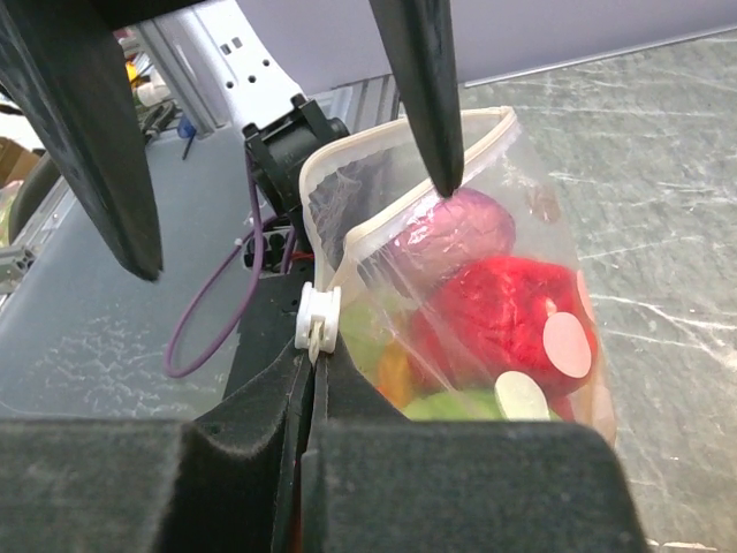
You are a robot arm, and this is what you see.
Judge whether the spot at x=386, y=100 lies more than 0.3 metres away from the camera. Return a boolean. True
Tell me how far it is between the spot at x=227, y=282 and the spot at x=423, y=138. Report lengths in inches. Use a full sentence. A string stretched from the spot at x=227, y=282 to the spot at x=423, y=138 would measure 17.7 inches.
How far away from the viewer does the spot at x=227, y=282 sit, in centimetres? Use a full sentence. From where the picture was taken, the spot at x=227, y=282 is about 52.5 centimetres away.
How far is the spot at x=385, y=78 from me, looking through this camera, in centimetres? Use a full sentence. From the viewpoint of this photo, the spot at x=385, y=78 is 69.8 centimetres away.
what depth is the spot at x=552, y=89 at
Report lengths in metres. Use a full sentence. The distance from the camera to the spot at x=552, y=89 is 0.576 metres.
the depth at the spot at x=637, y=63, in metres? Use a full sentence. From the viewpoint of this photo, the spot at x=637, y=63 is 0.561 metres away.
